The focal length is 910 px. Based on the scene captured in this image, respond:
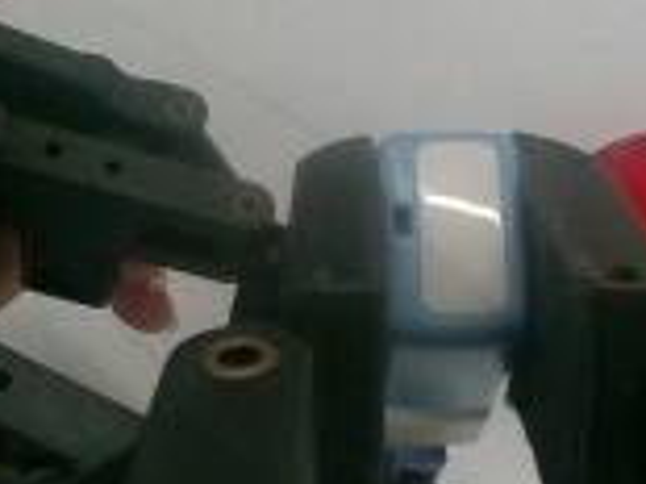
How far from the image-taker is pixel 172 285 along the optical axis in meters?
0.280

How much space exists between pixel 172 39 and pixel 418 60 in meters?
0.107

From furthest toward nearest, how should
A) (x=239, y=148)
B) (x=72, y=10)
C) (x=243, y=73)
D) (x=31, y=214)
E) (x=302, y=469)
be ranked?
(x=72, y=10) → (x=243, y=73) → (x=239, y=148) → (x=31, y=214) → (x=302, y=469)

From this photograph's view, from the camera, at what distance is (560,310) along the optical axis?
3.08 inches

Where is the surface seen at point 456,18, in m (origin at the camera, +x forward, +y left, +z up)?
(0.337, -0.051, 0.085)

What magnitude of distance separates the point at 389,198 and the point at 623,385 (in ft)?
0.098

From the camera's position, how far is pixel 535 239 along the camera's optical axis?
0.086m

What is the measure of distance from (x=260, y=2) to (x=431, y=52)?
3.39 inches

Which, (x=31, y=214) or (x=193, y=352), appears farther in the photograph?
(x=31, y=214)

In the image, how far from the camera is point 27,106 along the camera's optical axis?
15.7 cm

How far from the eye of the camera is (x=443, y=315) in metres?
0.088

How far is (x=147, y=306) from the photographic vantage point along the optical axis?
0.180 m

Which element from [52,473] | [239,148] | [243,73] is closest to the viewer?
[52,473]

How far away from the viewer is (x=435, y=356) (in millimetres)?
91

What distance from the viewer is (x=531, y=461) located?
0.218m

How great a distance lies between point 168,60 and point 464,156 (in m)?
0.283

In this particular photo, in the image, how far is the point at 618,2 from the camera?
32.3 cm

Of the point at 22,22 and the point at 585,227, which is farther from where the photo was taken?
the point at 22,22

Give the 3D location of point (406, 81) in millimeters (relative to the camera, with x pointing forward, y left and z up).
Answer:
(320, -30, 58)

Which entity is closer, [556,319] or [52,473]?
[556,319]

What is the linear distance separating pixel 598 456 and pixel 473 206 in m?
0.027

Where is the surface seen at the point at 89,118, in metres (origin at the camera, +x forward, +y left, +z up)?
(0.158, 0.040, 0.022)
